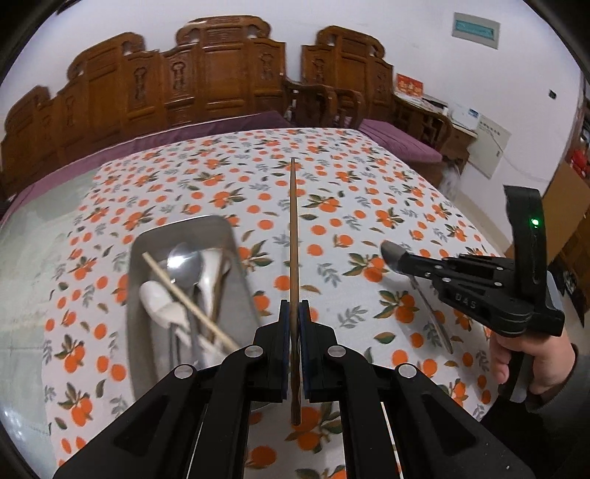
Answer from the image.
Input: How do the surface at [246, 198] and the surface at [451, 376] compare, which is closer to the camera?
Output: The surface at [451, 376]
Input: Estimate the camera's range to the surface at [394, 326]. Answer in millimeters.
Output: 234 millimeters
Input: Estimate, in the real 3D scene, the distance from the surface at [451, 376] to the surface at [394, 326]. Answer in millimeters.
Output: 102 millimeters
Input: Based on this photo, what's the distance between the surface at [215, 258] and the surface at [246, 198], in millimeters?
Output: 153 millimeters
